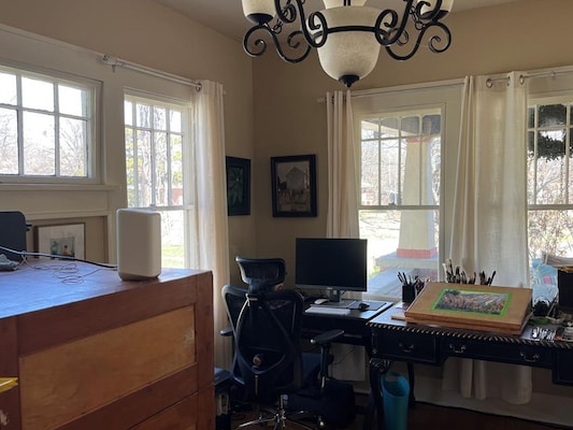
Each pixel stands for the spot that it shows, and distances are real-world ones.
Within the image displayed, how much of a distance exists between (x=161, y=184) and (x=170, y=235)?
0.36m

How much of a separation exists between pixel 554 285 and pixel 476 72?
150 centimetres

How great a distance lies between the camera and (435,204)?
3.58m

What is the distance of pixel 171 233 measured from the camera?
11.4ft

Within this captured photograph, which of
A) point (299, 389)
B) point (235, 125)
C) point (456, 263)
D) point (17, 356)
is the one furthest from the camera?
point (235, 125)

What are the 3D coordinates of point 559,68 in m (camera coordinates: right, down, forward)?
(1.69, -0.91, 3.10)

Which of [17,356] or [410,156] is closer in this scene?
[17,356]

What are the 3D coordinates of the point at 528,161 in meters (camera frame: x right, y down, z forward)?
(1.58, -0.35, 3.25)

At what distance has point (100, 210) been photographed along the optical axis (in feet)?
9.40

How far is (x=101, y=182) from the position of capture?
2.89 metres

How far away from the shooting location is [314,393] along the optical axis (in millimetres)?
3282

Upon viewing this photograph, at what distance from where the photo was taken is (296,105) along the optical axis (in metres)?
4.04

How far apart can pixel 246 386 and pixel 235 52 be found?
101 inches

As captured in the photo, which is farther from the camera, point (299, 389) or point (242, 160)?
point (242, 160)

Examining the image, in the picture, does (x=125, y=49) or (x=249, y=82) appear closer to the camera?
(x=125, y=49)

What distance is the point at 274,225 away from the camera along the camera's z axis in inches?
164

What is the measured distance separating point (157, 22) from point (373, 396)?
268cm

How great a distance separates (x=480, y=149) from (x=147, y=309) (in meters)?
2.70

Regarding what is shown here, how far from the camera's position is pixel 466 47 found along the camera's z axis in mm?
3396

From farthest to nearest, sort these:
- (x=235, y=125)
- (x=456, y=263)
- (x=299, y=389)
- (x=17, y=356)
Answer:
(x=235, y=125)
(x=456, y=263)
(x=299, y=389)
(x=17, y=356)

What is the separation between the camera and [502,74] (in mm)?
3236

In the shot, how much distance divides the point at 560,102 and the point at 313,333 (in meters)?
2.20

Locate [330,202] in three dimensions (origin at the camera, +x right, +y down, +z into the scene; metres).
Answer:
(0.33, -0.09, 3.77)
